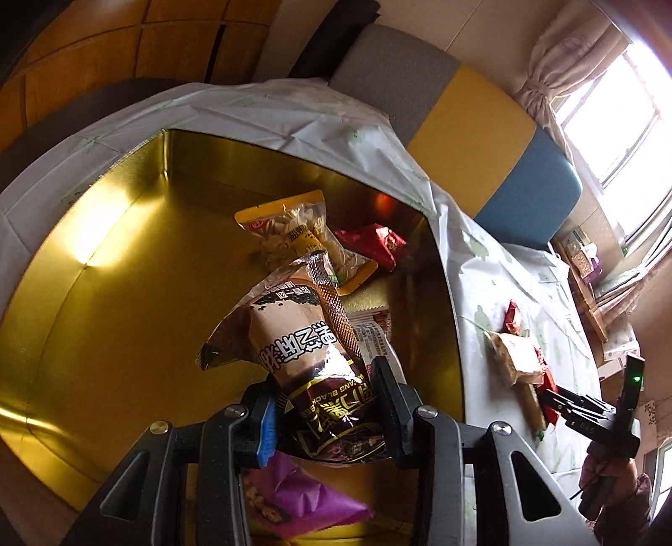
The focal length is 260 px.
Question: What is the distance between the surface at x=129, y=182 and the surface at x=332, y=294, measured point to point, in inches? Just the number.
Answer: 7.7

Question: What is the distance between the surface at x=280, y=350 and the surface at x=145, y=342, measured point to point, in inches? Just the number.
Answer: 4.0

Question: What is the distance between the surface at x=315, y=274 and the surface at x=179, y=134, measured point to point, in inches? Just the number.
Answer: 7.7

